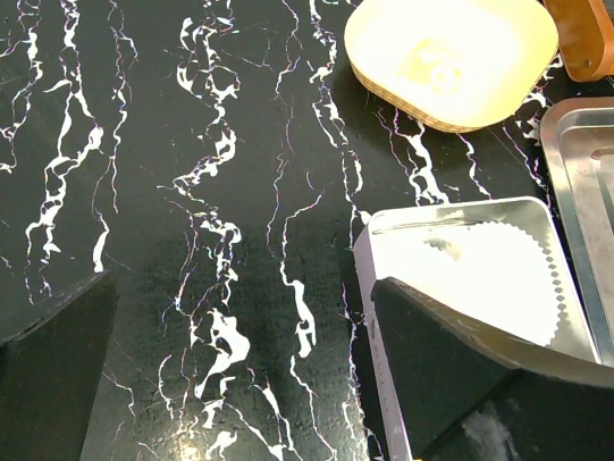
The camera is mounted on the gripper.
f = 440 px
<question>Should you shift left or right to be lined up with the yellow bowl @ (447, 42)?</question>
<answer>right</answer>
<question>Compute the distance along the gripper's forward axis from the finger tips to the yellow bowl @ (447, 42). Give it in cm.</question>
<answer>about 28.2 cm</answer>
